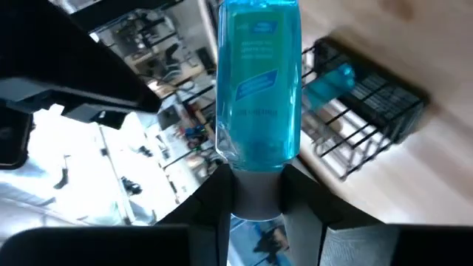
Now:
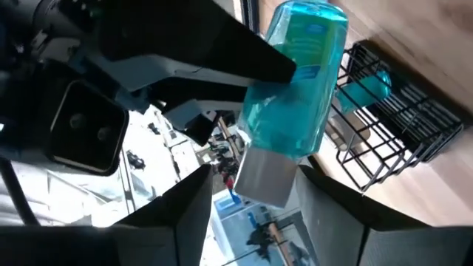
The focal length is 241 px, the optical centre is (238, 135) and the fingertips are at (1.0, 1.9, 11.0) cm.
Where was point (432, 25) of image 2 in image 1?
[378, 17]
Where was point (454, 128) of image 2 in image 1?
[414, 107]
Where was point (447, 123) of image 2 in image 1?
[408, 103]
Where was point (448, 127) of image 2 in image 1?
[410, 107]
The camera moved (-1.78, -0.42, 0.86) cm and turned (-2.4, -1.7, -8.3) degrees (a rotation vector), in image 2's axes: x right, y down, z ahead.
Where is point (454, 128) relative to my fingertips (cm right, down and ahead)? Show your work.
Match in image 1: (414, 107)
Lens distortion: small
With the camera's turn undone = (414, 107) rotated by (2.4, 1.7, 8.3) degrees = (429, 123)
Shift in x = 429 - 454 = -25 px
Pixels from centre = 429 - 238 = 191 px
Depth = (focal length * move right - pixels from centre * move ahead) / shift = (241 * (-1.78) - 191 * 0.86) / (-25) = (-428.98 - 164.26) / (-25) = -593.24 / (-25) = 23.7 cm
Right of the camera: about 21.6 cm
Down from the camera: about -0.7 cm
Offset = (right, down, depth) - fingertips = (21.6, -0.7, 23.7) - (1.0, 1.9, 11.0) = (20.6, -2.6, 12.7) cm
Is that point where the fingertips would close? no
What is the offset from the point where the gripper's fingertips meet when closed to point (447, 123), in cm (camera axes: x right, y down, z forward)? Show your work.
Match in image 1: (408, 103)
Lens distortion: small
With the camera's turn undone = (408, 103) rotated by (2.4, 1.7, 8.3) degrees = (423, 118)
Shift in x = 423 - 447 = -24 px
Pixels from centre = 423 - 238 = 185 px
Depth = (focal length * move right - pixels from centre * move ahead) / shift = (241 * (-1.78) - 185 * 0.86) / (-24) = (-428.98 - 159.1) / (-24) = -588.08 / (-24) = 24.5 cm
Right of the camera: about 21.7 cm
Down from the camera: about -1.3 cm
Offset = (right, down, depth) - fingertips = (21.7, -1.3, 24.5) - (1.0, 1.9, 11.0) = (20.7, -3.2, 13.5) cm
Is that point where the fingertips would close? no
